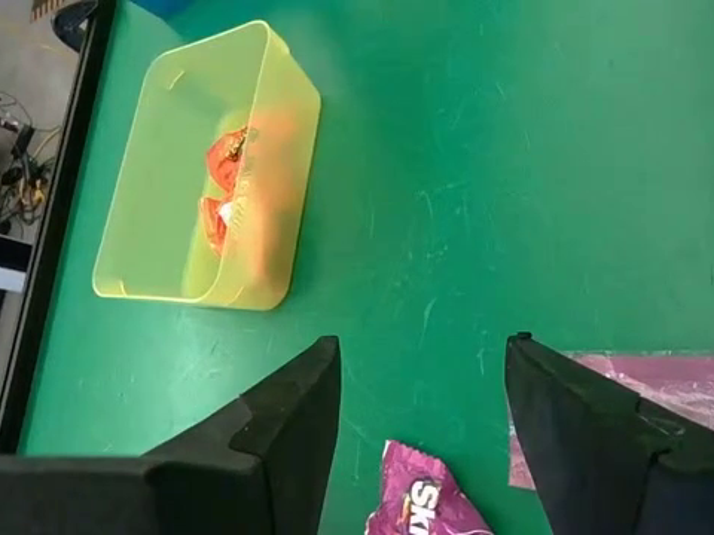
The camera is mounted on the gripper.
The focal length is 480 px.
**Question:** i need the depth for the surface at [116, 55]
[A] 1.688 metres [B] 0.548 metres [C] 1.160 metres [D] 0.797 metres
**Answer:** [B] 0.548 metres

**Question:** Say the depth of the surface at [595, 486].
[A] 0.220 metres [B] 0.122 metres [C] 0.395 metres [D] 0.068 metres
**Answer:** [D] 0.068 metres

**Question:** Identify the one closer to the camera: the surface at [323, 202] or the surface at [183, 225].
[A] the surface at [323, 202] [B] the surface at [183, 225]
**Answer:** [A] the surface at [323, 202]

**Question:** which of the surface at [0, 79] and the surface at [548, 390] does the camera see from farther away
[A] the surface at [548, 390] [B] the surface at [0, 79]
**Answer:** [B] the surface at [0, 79]

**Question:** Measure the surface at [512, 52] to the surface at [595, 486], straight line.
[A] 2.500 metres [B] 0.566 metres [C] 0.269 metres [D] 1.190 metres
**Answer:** [C] 0.269 metres

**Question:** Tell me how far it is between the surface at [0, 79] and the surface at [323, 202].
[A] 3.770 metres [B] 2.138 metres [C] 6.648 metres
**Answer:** [A] 3.770 metres

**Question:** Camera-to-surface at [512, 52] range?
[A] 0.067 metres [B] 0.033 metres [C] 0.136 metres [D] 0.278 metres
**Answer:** [D] 0.278 metres

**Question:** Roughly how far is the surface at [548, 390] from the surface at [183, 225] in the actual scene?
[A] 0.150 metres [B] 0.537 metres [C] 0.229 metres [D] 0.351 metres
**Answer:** [D] 0.351 metres

